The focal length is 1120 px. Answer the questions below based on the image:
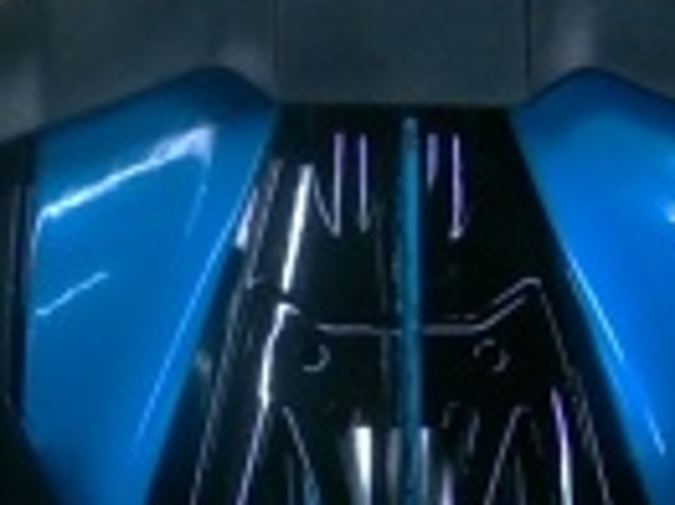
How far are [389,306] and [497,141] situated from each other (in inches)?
0.52

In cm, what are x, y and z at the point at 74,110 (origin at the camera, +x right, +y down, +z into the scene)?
(-1.7, -0.9, 7.3)

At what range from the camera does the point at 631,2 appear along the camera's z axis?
7.5 centimetres

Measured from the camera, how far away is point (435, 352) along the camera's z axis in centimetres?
7.6

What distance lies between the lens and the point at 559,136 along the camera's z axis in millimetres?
75

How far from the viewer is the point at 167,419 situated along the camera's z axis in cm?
7.6

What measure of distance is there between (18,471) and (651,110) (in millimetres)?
50

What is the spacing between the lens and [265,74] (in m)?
0.074

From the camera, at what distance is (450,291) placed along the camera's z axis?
7.6cm

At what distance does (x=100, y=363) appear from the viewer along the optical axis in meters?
0.076

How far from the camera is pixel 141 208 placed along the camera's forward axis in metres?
0.075

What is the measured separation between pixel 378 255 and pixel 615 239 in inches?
0.62

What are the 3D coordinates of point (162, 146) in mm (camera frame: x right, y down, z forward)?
(-12, -7, 74)

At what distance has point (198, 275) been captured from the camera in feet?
0.247

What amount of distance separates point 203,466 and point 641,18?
0.137 ft

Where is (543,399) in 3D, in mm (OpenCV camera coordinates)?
(14, 10, 77)
